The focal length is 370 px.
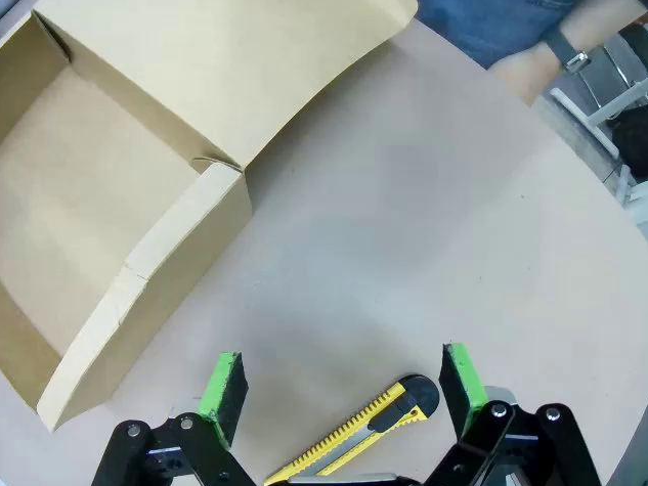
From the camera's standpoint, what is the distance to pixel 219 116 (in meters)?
0.184

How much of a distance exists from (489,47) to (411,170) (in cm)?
25.4

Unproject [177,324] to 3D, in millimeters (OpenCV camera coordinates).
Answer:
(-103, 57, 242)

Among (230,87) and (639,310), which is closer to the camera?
(230,87)

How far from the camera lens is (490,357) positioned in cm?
26.5

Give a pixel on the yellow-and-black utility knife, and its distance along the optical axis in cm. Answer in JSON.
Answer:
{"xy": [355, 429], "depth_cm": 23.3}

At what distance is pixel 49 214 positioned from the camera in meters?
0.242

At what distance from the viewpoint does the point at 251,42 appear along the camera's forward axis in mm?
197

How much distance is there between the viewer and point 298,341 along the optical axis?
9.84 inches

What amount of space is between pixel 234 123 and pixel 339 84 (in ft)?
0.462

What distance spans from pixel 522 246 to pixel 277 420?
9.51 inches

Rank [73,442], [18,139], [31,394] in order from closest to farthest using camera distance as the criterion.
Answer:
[31,394] → [73,442] → [18,139]

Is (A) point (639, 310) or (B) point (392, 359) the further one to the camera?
(A) point (639, 310)

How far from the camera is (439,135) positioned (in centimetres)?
29.4

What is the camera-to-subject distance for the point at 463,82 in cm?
30.9

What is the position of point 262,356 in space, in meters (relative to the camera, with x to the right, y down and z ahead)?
(-0.043, 0.078, 0.245)

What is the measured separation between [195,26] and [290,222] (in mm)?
151

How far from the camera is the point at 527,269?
0.282m
